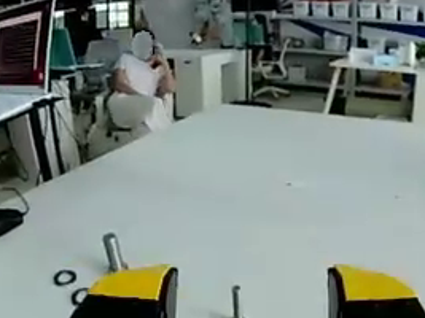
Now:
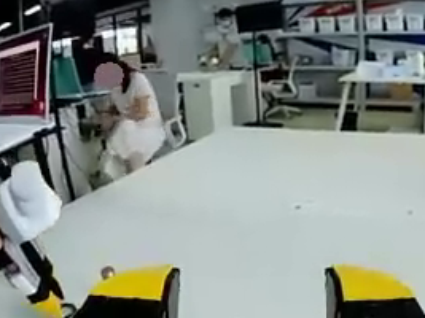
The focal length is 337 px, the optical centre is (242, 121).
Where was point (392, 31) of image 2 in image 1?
[385, 19]
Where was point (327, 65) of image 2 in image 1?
[318, 49]
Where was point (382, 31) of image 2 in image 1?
[376, 19]
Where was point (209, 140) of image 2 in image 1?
[200, 118]
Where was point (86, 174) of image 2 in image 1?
[78, 145]
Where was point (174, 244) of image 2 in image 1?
[168, 219]
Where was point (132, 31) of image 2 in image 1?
[125, 4]
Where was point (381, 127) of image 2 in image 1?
[369, 114]
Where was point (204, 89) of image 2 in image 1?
[195, 66]
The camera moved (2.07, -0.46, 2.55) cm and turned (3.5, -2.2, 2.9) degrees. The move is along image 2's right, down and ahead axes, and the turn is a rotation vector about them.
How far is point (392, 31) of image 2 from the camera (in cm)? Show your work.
In image 1: (385, 19)
Lens distortion: too large to triangulate
Estimated depth: about 522.5 cm
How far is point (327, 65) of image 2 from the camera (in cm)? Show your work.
In image 1: (318, 49)
Lens distortion: small
Without the rotation = (318, 49) rotated by (-3.5, 2.2, -2.9) degrees = (328, 66)
Parallax in x = 328 - 327 = 1 px, too small to triangulate
Estimated depth: about 596.6 cm
